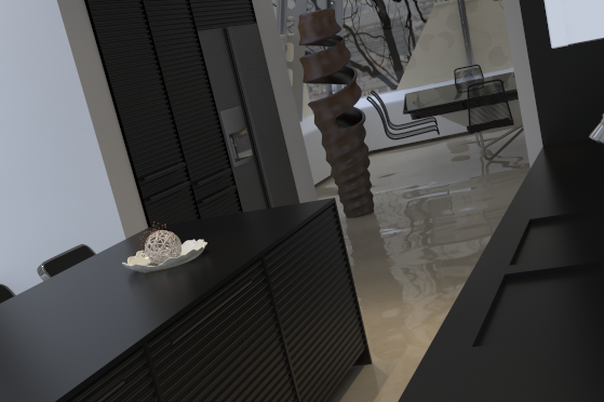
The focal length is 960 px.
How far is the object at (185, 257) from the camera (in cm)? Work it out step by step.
Endpoints: (123, 265), (206, 246)
Actual span ≈ 34.3 cm
Span in the image = sqrt((206 - 123)^2 + (265 - 246)^2) = 85 px
Depth = focal length * actual span / span in the image = 960 * 34.3 / 85 = 387.4 cm
